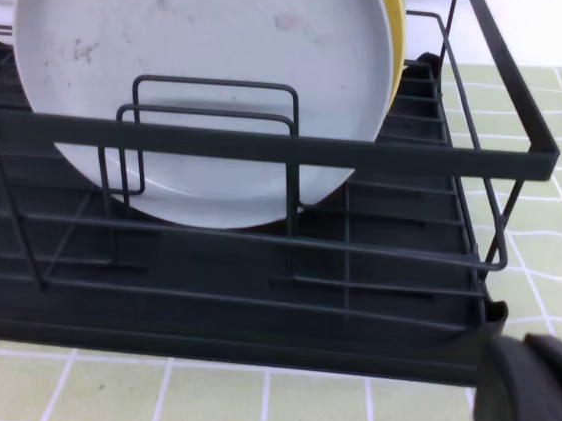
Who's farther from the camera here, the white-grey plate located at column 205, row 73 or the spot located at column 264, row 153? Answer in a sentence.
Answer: That's the white-grey plate.
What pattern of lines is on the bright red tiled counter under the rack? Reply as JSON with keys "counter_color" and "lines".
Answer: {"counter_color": "pale green-beige, not bright red", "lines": "white grid lines between the tiles"}
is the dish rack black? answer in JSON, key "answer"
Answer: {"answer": "yes"}
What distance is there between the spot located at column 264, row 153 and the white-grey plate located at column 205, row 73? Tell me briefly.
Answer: Looks like 11.2 centimeters.
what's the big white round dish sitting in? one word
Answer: rack
